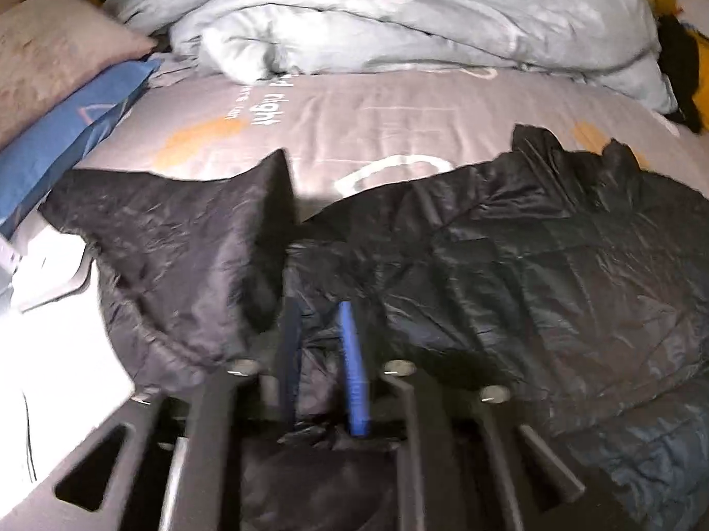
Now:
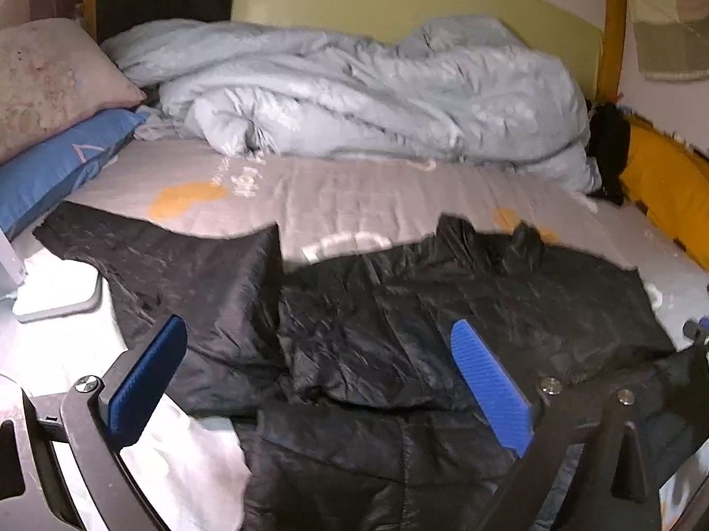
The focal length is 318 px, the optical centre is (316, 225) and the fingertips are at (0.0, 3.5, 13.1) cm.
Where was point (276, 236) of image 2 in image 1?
[284, 169]
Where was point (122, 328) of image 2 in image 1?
[104, 311]
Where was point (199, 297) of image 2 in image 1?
[185, 265]
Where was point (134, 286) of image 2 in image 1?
[118, 257]
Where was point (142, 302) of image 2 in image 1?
[119, 278]
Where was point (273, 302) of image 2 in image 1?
[275, 270]
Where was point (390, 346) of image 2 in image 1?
[455, 332]
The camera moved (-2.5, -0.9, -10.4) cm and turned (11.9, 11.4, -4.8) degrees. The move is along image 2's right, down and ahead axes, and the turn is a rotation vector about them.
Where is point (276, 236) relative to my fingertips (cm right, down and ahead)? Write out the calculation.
In image 1: (284, 169)
Lens distortion: small
With the camera's turn undone = (284, 169) rotated by (-11.9, -11.4, 4.8) degrees = (221, 230)
Shift in x = 221 − 276 = -55 px
Pixels from centre = 221 − 316 = -95 px
Depth = (focal length × move right − pixels from centre × move ahead) ÷ shift = (318 × (-2.5) − (-95) × (-10.4)) ÷ (-55) = (-795 − 988) ÷ (-55) = -1783 ÷ (-55) = 32.4 cm
Right of the camera = (x − centre x) × depth ÷ focal length = (276 − 316) × 32.4 ÷ 318 = -4.1 cm
Down from the camera = (y − centre y) × depth ÷ focal length = (236 − 225) × 32.4 ÷ 318 = 1.1 cm
From the fingertips = (right, down, depth) − fingertips = (-4.1, 1.1, 32.4) − (0.0, 3.5, 13.1) = (-4.1, -2.4, 19.3) cm
Would the fingertips close on that exact spot? no
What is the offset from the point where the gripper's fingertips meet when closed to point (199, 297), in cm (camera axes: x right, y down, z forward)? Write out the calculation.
In image 1: (185, 265)
Lens distortion: small
With the camera's turn undone = (185, 265) rotated by (-11.9, -11.4, 4.8) degrees = (87, 328)
Shift in x = 87 − 199 = -112 px
Pixels from centre = 87 − 316 = -229 px
Depth = (focal length × move right − pixels from centre × move ahead) ÷ shift = (318 × (-2.5) − (-229) × (-10.4)) ÷ (-112) = (-795 − 2381.6) ÷ (-112) = -3176.6 ÷ (-112) = 28.4 cm
Right of the camera ≈ -11.2 cm
Down from the camera ≈ 6.9 cm
From the fingertips = (right, down, depth) − fingertips = (-11.2, 6.9, 28.4) − (0.0, 3.5, 13.1) = (-11.2, 3.4, 15.3) cm
Would the fingertips close on that exact spot? no
